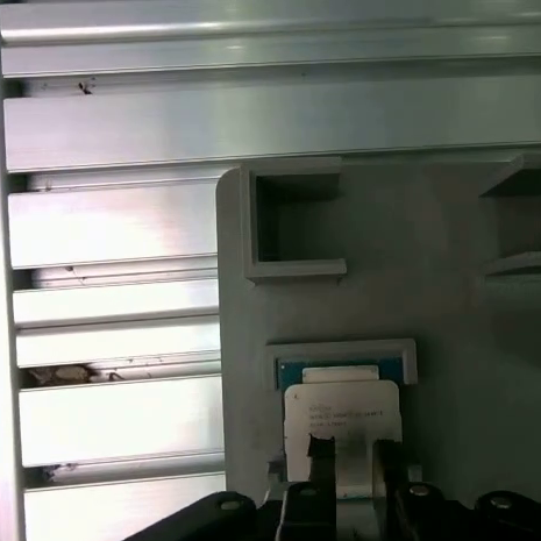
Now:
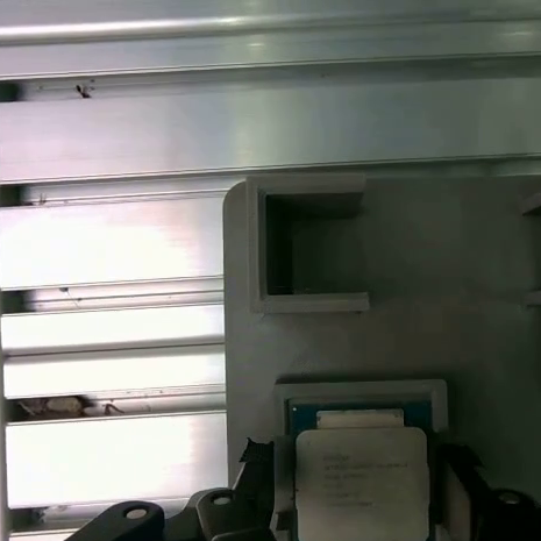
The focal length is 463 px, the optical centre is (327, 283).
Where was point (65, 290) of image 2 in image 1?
[71, 268]
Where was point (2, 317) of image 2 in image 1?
[14, 293]
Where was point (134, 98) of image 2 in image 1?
[132, 94]
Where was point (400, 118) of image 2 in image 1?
[372, 112]
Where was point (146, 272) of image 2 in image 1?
[145, 251]
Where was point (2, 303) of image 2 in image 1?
[14, 280]
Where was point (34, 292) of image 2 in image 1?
[42, 271]
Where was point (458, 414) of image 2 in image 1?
[427, 372]
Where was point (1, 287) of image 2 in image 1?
[13, 266]
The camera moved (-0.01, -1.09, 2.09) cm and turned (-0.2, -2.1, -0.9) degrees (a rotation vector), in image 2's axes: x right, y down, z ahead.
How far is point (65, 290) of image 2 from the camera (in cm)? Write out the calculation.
Same point in image 1: (71, 268)
Lens distortion: small
Corrected for the turn = (71, 268) rotated by (0.2, 2.1, 0.9) degrees = (93, 263)
Parallax in x = 93 - 65 = 28 px
Pixels from centre = 93 - 327 = -234 px
Depth = (focal length × move right - pixels from centre × move ahead) / parallax = (463 × (-0.01) - (-234) × 2.09) / 28 = (-4.63 - (-489.06)) / 28 = 484.43 / 28 = 17.3 cm
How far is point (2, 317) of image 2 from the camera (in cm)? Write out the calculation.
Same point in image 1: (14, 293)
Lens distortion: small
Corrected for the turn = (14, 293) rotated by (0.2, 2.1, 0.9) degrees = (38, 286)
Parallax in x = 38 - 2 = 36 px
Pixels from centre = 38 - 327 = -289 px
Depth = (focal length × move right - pixels from centre × move ahead) / parallax = (463 × (-0.01) - (-289) × 2.09) / 36 = (-4.63 - (-604.01)) / 36 = 599.38 / 36 = 16.6 cm
